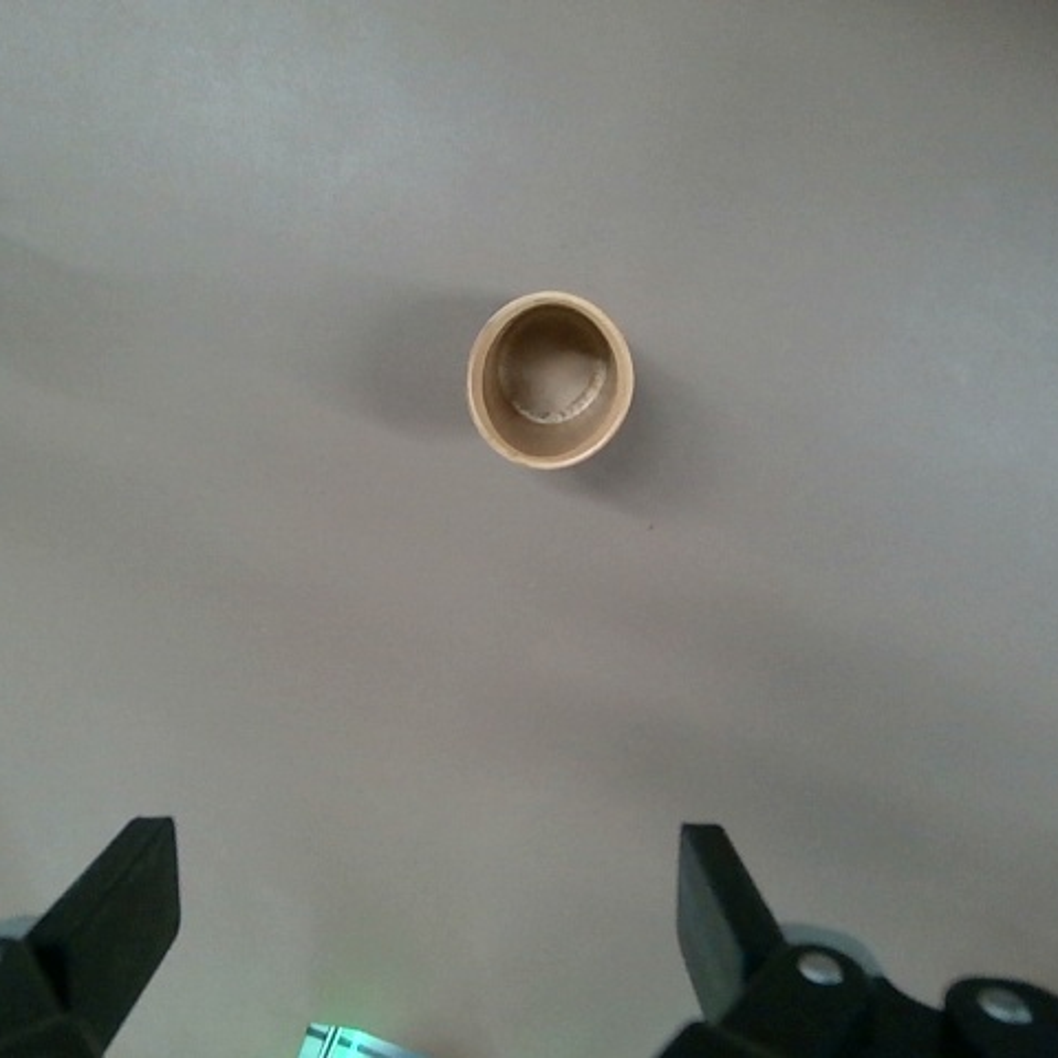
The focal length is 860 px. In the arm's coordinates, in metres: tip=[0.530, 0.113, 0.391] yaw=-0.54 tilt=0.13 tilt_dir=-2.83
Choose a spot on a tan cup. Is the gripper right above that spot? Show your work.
Tan cup: pixel (547, 364)
Going straight down, the gripper lands at: (520, 495)
Gap right in the image ≈ 0.018 m
Gap up in the image ≈ 0.083 m
Image right, in the arm's axes = (cos(yaw), sin(yaw)) = (cos(-0.54), sin(-0.54)) = (0.858, -0.514)
Image up, in the arm's axes = (-sin(yaw), cos(yaw)) = (0.514, 0.858)
Move = gap right · image right + gap up · image up = 0.018 · (0.858, -0.514) + 0.083 · (0.514, 0.858) = (0.058, 0.062) m
Goal = tip + move = (0.530, 0.113) + (0.058, 0.062) = (0.588, 0.175) m
Distance to move = √(0.058² + 0.062²) = 0.085 m
Lined up (within 0.02 m)? 0.085 ≥ 0.02, so no
